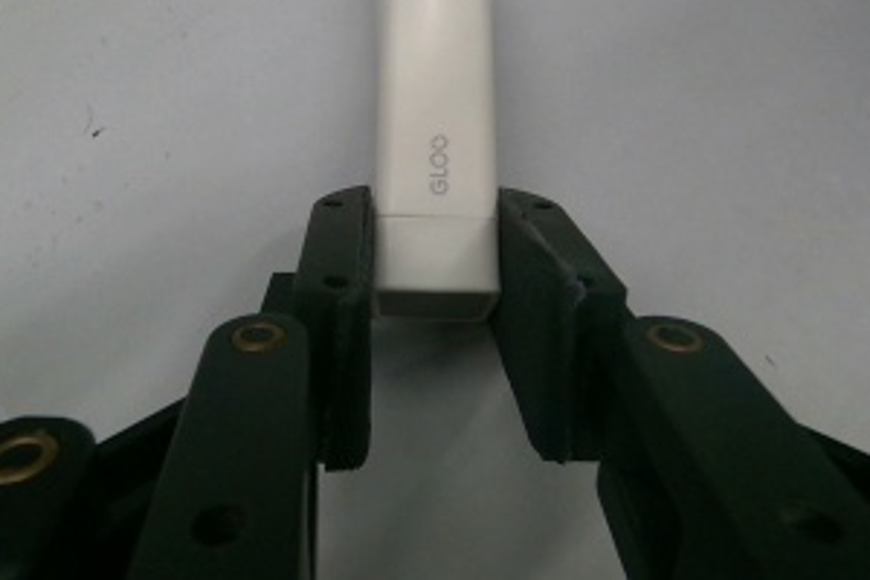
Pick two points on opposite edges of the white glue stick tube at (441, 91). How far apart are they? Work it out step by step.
Real size ≈ 1.7 cm
Edges: (378, 91), (491, 91)
Size in the image = 491 - 378 = 113 px
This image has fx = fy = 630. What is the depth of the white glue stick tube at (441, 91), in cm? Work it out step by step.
Distance = focal length · real size / size in the image = 630 · 1.7 / 113 = 9.5 cm
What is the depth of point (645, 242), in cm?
11.7
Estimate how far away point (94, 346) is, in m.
0.11
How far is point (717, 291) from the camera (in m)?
0.11
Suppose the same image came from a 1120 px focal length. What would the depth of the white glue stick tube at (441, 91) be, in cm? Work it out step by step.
Distance = focal length · real size / size in the image = 1120 · 1.7 / 113 = 16.8 cm
